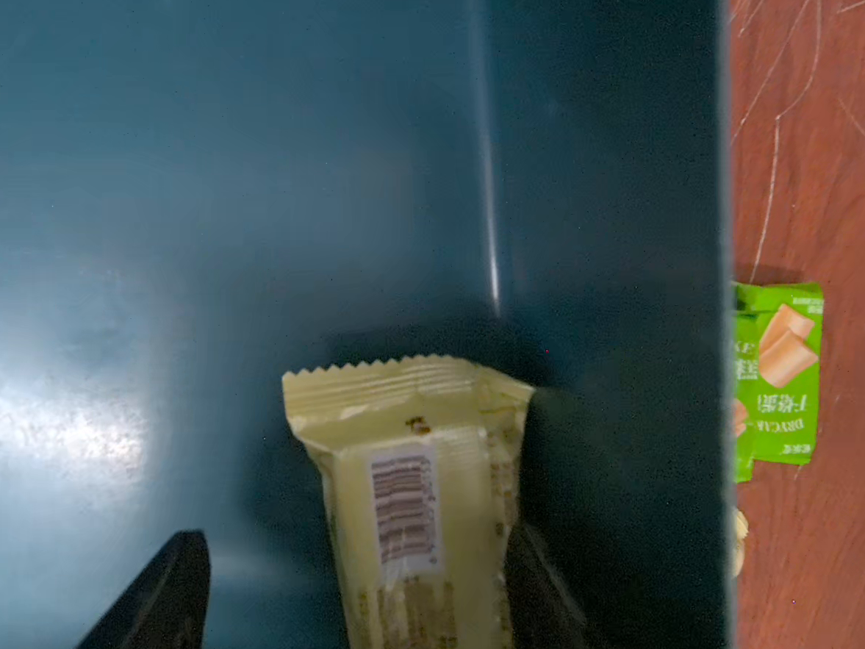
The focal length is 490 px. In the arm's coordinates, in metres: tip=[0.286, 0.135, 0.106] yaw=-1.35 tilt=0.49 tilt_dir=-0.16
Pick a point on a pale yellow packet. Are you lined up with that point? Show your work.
Pale yellow packet: pixel (406, 428)
Going straight down, the gripper lands at: (362, 545)
Gap right in the picture: about 0.009 m
Gap up in the picture: about 0.023 m
Picture right, in the arm's axes = (cos(yaw), sin(yaw)) = (cos(-1.35), sin(-1.35)) = (0.219, -0.976)
Picture up, in the arm's axes = (-sin(yaw), cos(yaw)) = (0.976, 0.219)
Move = gap right * picture right + gap up * picture up = 0.009 * (0.219, -0.976) + 0.023 * (0.976, 0.219) = (0.024, -0.004) m
New position = tip + move = (0.286, 0.135) + (0.024, -0.004) = (0.310, 0.131) m
Distance to move = sqrt(0.024^2 + (-0.004)^2) = 0.024 m
Lined up (within 0.02 m)? 0.024 >= 0.02, so no
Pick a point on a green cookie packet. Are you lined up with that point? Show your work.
Green cookie packet: pixel (778, 318)
Going straight down, the gripper lands at: (362, 545)
Gap right in the picture: about 0.191 m
Gap up in the picture: about 0.036 m
Picture right, in the arm's axes = (cos(yaw), sin(yaw)) = (cos(-1.35), sin(-1.35)) = (0.219, -0.976)
Picture up, in the arm's axes = (-sin(yaw), cos(yaw)) = (0.976, 0.219)
Move = gap right * picture right + gap up * picture up = 0.191 * (0.219, -0.976) + 0.036 * (0.976, 0.219) = (0.077, -0.179) m
New position = tip + move = (0.286, 0.135) + (0.077, -0.179) = (0.363, -0.044) m
Distance to move = sqrt(0.077^2 + (-0.179)^2) = 0.195 m
Lined up (within 0.02 m)? 0.195 >= 0.02, so no
